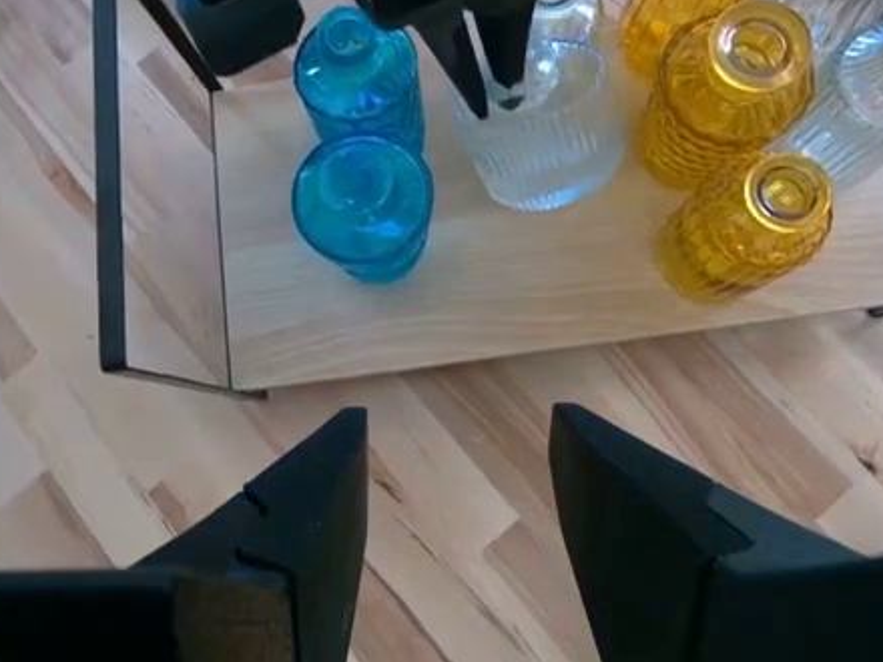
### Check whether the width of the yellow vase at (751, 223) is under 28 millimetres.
no

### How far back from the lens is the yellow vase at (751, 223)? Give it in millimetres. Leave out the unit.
288

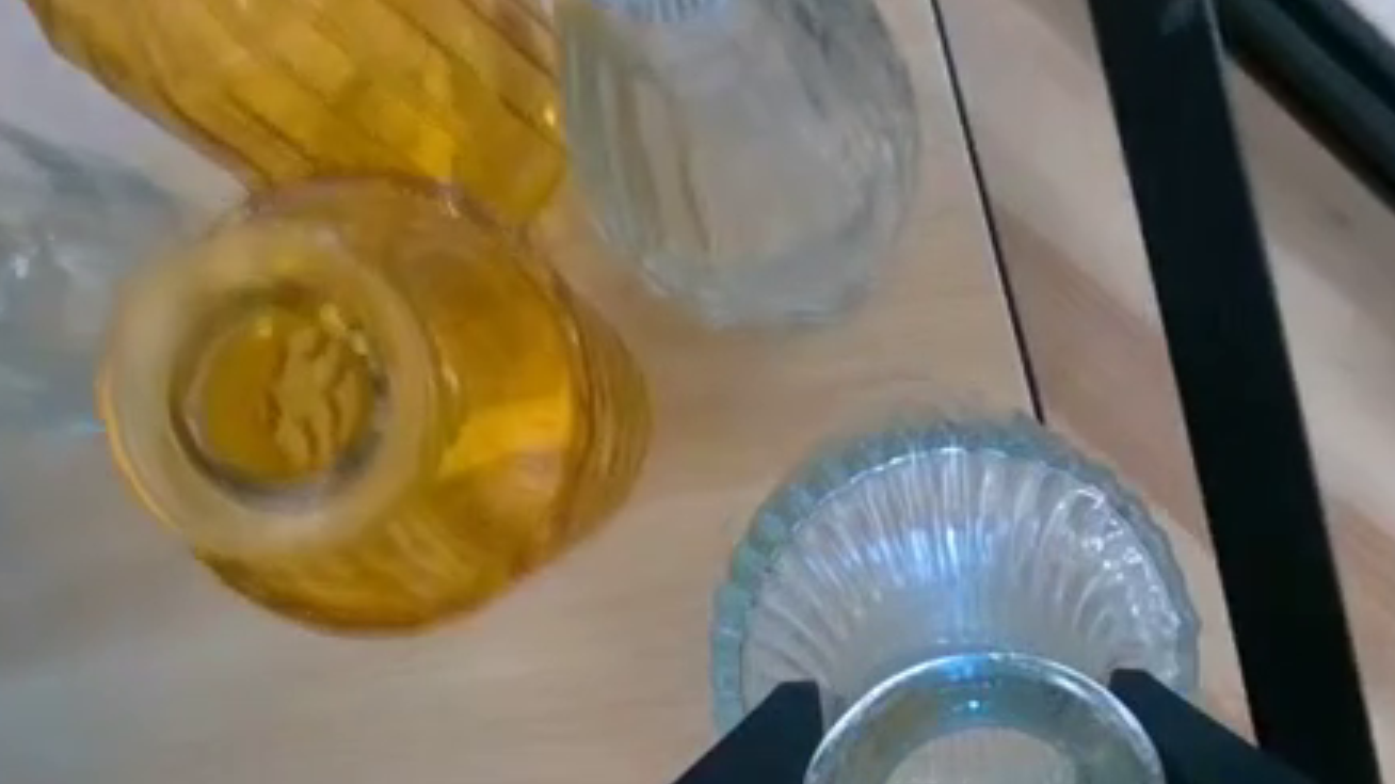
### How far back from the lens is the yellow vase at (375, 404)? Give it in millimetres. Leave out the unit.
137

